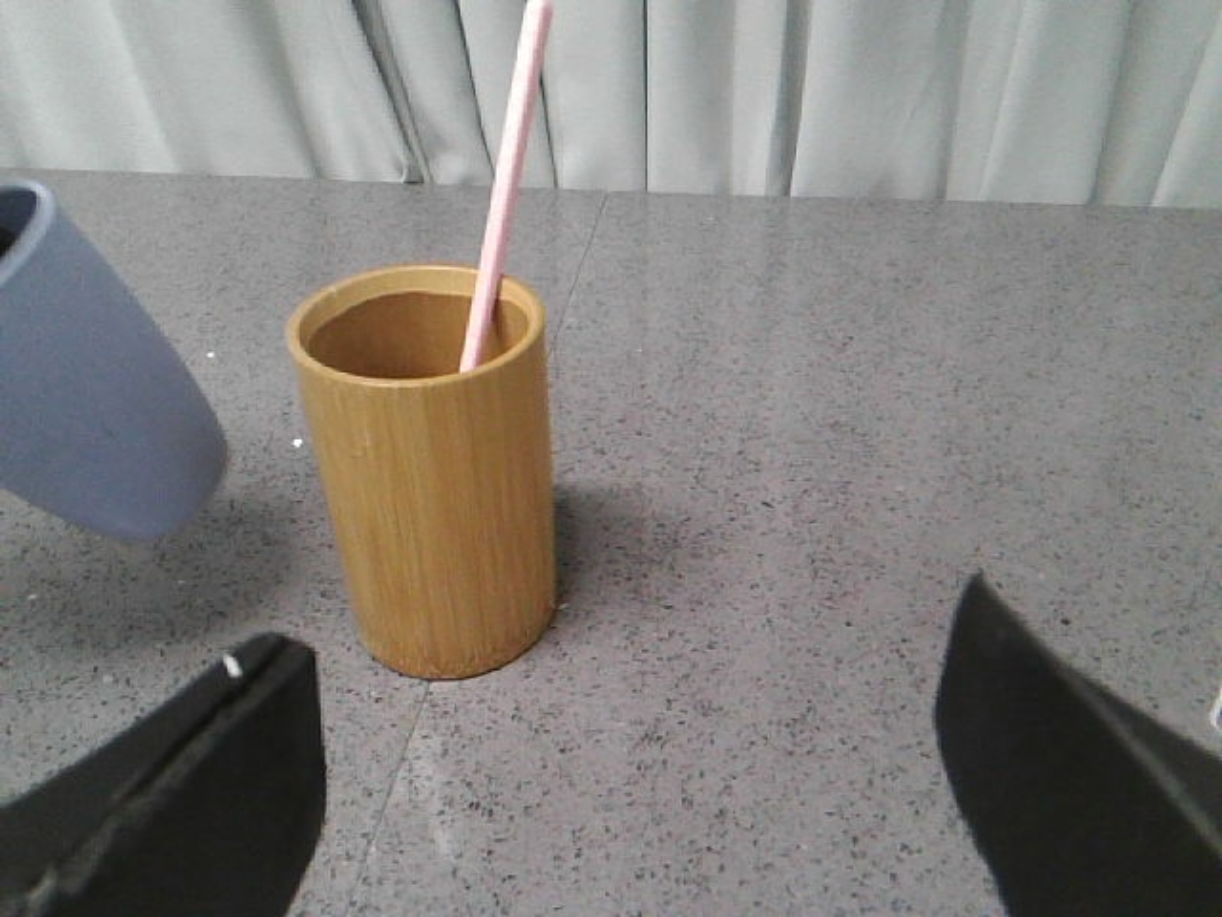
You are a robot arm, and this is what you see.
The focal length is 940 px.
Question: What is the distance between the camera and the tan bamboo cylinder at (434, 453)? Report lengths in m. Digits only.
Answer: 0.287

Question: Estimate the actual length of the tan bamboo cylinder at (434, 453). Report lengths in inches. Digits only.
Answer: 5.9

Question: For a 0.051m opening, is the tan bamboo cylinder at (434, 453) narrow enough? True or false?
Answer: False

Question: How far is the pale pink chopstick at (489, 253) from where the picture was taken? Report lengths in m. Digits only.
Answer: 0.311

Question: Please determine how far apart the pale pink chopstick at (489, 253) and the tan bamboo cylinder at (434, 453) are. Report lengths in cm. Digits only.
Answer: 7.1

